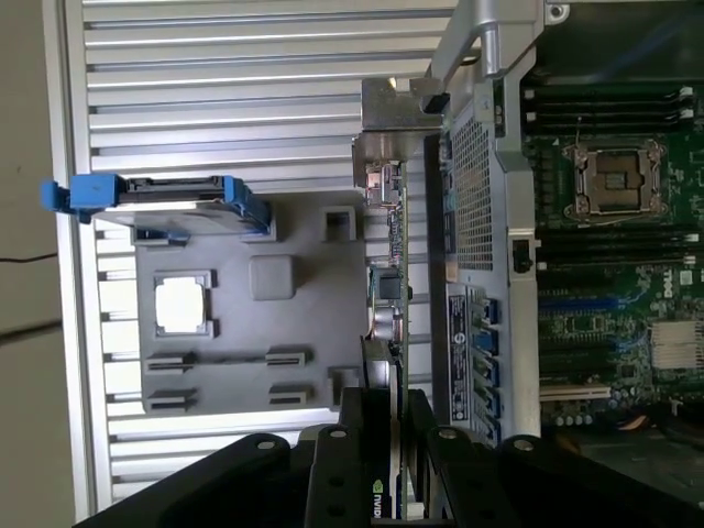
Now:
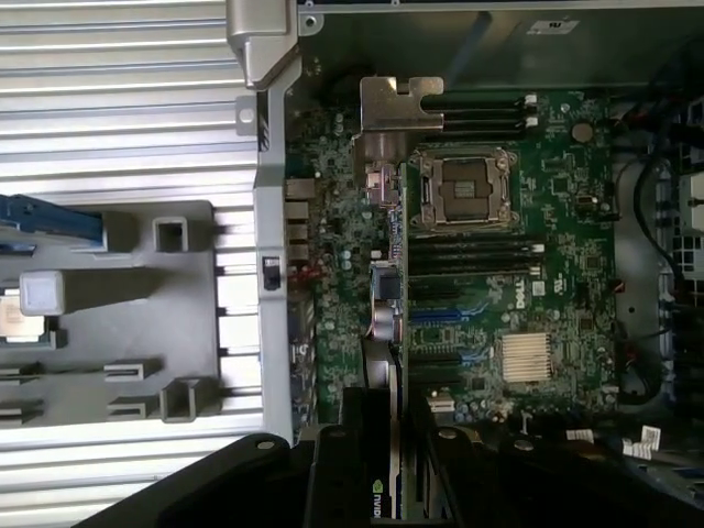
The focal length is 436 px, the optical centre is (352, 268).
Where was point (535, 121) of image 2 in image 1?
[690, 113]
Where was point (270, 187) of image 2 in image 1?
[520, 171]
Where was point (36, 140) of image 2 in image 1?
[189, 130]
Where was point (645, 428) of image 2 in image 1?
out of view
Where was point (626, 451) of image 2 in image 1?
out of view
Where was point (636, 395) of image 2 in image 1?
out of view
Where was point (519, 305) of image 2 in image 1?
[667, 294]
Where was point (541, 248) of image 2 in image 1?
[696, 237]
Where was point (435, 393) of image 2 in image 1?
[590, 379]
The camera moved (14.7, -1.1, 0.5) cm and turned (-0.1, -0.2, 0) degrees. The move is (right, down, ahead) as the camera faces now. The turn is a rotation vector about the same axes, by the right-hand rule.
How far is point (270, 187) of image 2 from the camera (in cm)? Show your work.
In image 1: (520, 171)
Lens distortion: small
With the camera's turn undone = (520, 171) rotated by (0.1, 0.2, 0) degrees = (522, 170)
Parallax in x = 522 − 270 = 252 px
Pixels from centre = 522 − 352 = 170 px
Depth = (focal length × move right − pixels from centre × move ahead) ÷ parallax = (436 × 14.7 − 170 × 0.5) ÷ 252 = (6409.2 − 85) ÷ 252 = 6324.2 ÷ 252 = 25.1 cm
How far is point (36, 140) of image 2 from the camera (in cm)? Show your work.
In image 1: (189, 130)
Lens distortion: small
With the camera's turn undone = (189, 130) rotated by (0.1, 0.2, 0) degrees = (191, 129)
Parallax in x = 191 − 36 = 155 px
Pixels from centre = 191 − 352 = -161 px
Depth = (focal length × move right − pixels from centre × move ahead) ÷ parallax = (436 × 14.7 − (-161) × 0.5) ÷ 155 = (6409.2 − (-80.5)) ÷ 155 = 6489.7 ÷ 155 = 41.9 cm
